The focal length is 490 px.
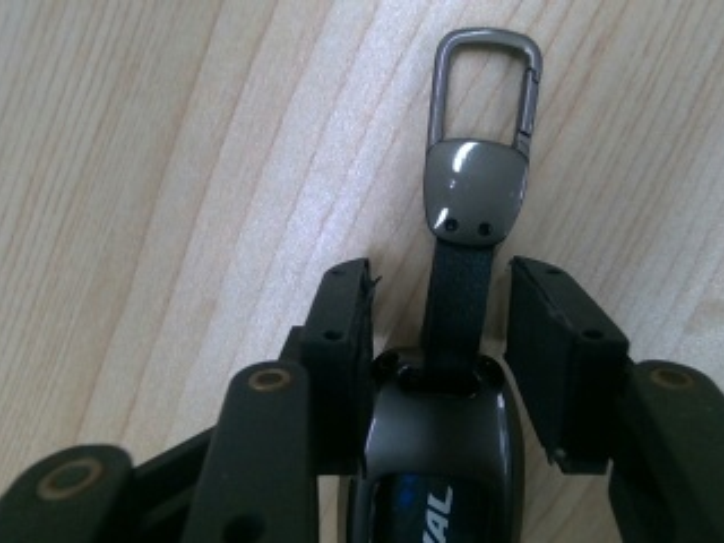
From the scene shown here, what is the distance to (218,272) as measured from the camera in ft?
0.39

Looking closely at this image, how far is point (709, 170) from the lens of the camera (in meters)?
0.10

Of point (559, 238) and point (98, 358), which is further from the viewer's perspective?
point (98, 358)

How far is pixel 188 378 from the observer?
0.13m

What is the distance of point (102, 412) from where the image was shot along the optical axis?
5.21 inches

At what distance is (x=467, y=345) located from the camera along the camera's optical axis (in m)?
0.09

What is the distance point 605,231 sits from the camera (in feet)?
0.34

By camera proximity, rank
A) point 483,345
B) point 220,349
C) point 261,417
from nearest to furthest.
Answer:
point 261,417 → point 483,345 → point 220,349

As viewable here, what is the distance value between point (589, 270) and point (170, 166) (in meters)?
0.10

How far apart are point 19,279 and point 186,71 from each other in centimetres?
6.8

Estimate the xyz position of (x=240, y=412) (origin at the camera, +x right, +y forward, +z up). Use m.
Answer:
(-0.015, 0.063, -0.018)

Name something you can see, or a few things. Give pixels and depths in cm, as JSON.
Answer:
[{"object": "key fob", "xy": [437, 451], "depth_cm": 8.4}]

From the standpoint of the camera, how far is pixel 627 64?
9.6cm

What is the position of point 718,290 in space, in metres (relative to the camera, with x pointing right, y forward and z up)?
(0.078, 0.103, -0.004)

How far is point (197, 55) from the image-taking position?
0.11 m

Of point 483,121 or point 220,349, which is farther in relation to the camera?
point 220,349

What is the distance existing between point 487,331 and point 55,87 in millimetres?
110
